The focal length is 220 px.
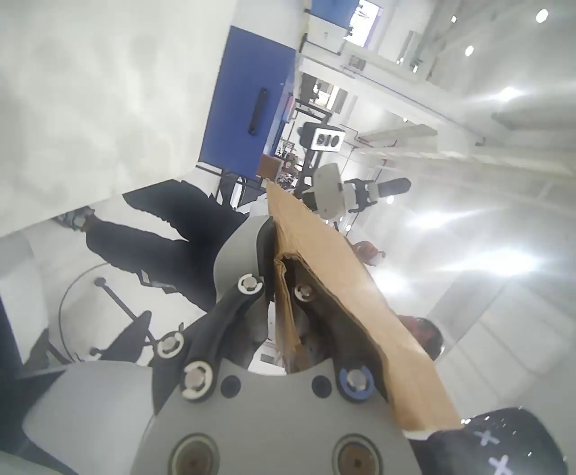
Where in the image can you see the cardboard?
[341, 293]

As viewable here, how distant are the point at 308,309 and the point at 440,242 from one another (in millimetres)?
6583

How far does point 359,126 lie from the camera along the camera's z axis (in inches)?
284.30

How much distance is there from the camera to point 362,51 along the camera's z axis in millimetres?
5058

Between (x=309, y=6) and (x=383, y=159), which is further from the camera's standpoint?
(x=383, y=159)

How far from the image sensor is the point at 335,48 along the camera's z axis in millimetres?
5132

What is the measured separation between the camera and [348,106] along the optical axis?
22.705 ft

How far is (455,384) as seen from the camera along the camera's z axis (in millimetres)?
4493

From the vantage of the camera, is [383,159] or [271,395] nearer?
[271,395]

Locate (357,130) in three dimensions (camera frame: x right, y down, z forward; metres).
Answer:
(2.686, -3.692, 7.316)

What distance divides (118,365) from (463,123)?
7.473 metres

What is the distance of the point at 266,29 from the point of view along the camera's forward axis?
2769mm

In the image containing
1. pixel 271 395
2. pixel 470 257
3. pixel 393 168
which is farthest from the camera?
pixel 393 168

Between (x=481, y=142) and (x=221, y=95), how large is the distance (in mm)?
7072

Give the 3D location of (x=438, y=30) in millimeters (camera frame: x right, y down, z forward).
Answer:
(3718, -4830, 4486)

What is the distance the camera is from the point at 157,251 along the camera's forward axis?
2.820 ft

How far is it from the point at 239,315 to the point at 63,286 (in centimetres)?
155.7

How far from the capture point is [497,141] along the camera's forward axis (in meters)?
4.851
